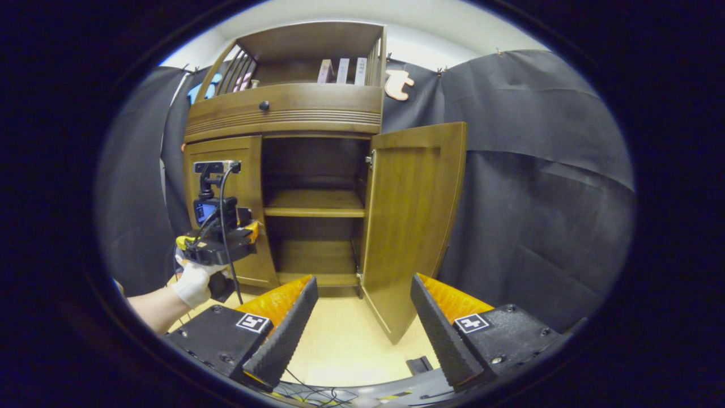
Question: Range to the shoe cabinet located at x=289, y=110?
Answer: 320 mm.

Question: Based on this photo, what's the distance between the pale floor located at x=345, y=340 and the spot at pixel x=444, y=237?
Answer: 442 mm.

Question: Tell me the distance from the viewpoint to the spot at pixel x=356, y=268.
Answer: 593 mm.

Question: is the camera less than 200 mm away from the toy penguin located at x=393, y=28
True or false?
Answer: Not in frame.

